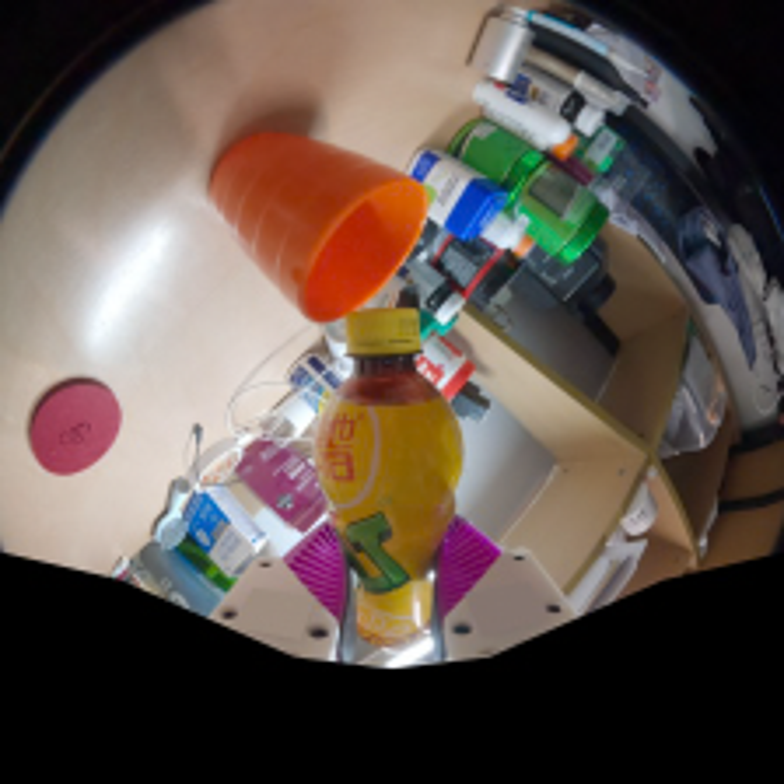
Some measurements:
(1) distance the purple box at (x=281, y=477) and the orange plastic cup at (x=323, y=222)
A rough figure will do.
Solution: 433 mm
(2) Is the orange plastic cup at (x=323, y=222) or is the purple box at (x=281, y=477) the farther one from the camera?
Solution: the purple box
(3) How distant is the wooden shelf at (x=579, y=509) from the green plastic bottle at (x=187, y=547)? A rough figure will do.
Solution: 663 mm
